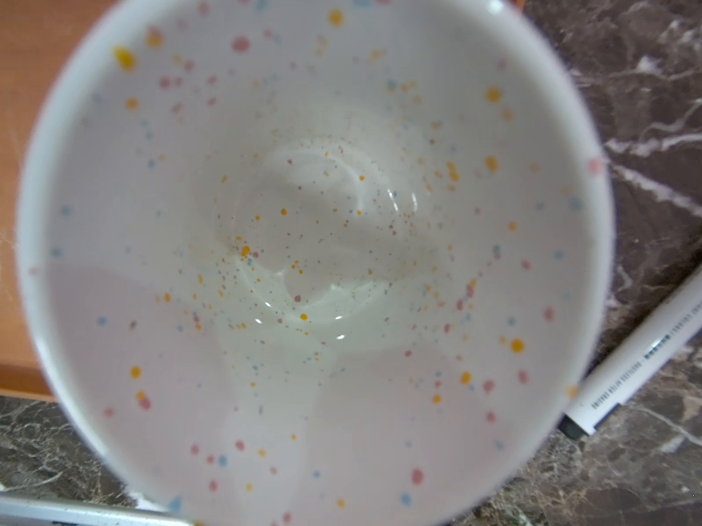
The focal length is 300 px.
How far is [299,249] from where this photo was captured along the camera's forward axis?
0.393 ft

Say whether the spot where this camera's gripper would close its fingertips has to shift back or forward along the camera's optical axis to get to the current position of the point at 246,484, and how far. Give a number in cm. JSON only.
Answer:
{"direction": "back", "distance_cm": 3.7}

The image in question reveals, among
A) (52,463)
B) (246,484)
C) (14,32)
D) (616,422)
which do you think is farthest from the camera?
(616,422)

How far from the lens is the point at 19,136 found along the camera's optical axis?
0.112m

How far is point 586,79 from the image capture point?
144mm

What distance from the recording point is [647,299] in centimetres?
16.9

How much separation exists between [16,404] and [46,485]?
0.048 m

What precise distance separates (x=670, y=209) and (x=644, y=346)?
6.4 cm

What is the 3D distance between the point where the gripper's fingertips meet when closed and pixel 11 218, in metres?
0.160

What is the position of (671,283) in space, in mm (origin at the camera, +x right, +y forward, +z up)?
(162, 169, -10)

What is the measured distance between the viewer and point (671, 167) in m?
0.157

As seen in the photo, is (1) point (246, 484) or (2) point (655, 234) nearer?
(1) point (246, 484)

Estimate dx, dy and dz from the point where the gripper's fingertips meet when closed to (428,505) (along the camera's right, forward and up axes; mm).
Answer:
(25, -38, 9)

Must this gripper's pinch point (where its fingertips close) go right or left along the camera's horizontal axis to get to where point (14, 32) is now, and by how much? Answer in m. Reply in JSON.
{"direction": "left", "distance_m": 0.125}

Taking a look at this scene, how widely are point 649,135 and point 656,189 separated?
0.025 meters

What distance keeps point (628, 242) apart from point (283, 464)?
0.188m

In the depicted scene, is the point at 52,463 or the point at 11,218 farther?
the point at 52,463

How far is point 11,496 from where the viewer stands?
0.477 feet

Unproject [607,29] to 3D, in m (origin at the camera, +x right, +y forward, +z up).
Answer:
(0.110, 0.141, 0.095)

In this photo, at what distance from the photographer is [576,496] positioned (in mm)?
190

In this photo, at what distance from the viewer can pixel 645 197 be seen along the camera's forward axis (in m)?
0.158

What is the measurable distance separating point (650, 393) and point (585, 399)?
0.161ft

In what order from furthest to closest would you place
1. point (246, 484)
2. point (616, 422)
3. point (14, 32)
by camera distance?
point (616, 422) → point (14, 32) → point (246, 484)

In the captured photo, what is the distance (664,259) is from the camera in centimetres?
16.6

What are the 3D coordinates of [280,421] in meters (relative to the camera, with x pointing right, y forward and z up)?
(-0.018, 0.073, -0.038)

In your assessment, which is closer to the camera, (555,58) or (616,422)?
(555,58)

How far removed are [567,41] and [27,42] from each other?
0.744 feet
